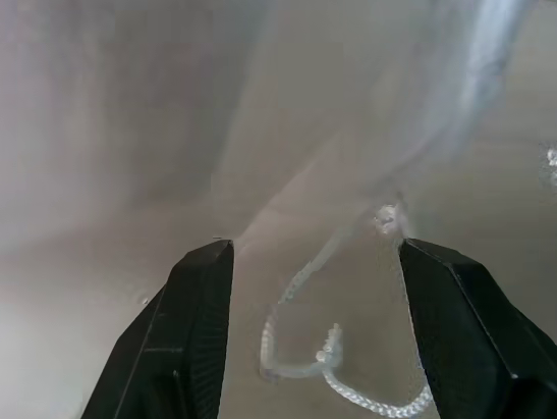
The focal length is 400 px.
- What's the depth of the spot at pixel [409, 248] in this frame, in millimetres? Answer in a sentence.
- From where the picture was taken, the spot at pixel [409, 248] is about 95 mm away.
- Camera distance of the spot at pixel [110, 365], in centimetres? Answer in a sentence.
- From the viewpoint of this photo, the spot at pixel [110, 365] is 6.3 cm away.
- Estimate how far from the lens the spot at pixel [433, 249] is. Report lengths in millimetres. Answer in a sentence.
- The estimated depth of the spot at pixel [433, 249] from the camera is 88 mm.
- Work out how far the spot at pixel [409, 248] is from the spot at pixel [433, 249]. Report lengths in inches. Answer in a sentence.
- The estimated distance from the spot at pixel [433, 249] to the spot at pixel [409, 248] is 0.3 in.
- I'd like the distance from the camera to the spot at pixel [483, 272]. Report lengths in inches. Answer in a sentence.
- The spot at pixel [483, 272] sits 2.9 in from the camera.
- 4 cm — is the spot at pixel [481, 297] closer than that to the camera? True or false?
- False
